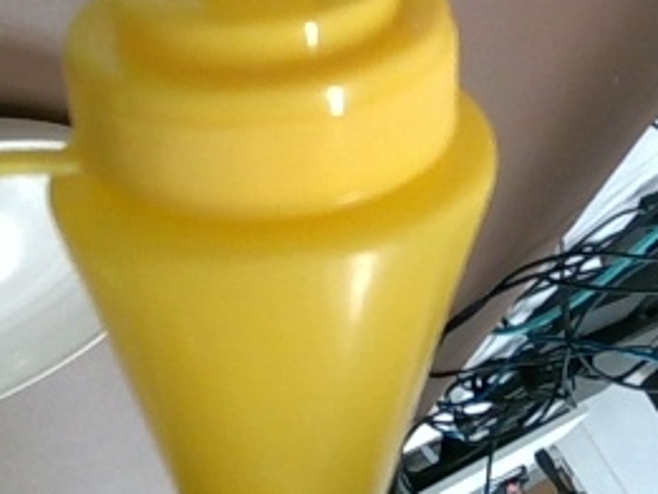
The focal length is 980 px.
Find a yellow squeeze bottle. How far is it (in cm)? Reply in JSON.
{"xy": [273, 200], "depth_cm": 8.8}
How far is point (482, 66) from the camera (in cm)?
49.2
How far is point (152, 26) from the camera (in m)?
0.09
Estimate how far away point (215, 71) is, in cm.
8.7
